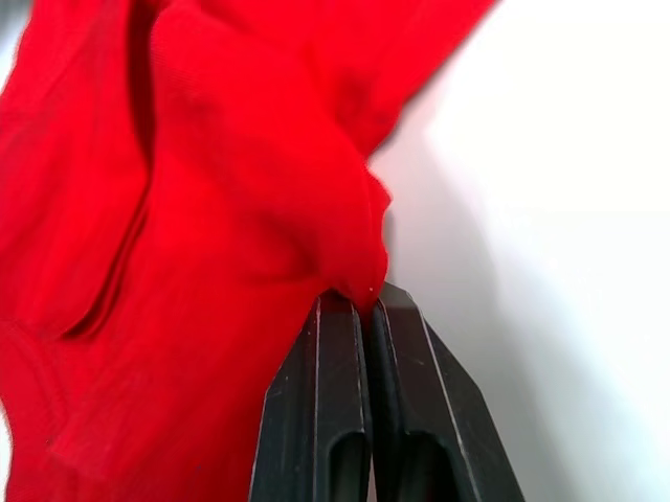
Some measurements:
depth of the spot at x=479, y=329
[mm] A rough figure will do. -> About 92mm.
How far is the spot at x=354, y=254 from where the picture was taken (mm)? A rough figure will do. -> Looks like 84mm.
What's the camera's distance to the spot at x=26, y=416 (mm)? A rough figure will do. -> About 146mm from the camera.
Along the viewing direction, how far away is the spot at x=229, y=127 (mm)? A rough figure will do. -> Close to 110mm.
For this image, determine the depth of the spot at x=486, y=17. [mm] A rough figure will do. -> 109mm, roughly.
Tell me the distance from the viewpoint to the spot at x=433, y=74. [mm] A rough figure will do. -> It's about 108mm away.
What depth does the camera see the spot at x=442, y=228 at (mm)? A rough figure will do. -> Close to 101mm.
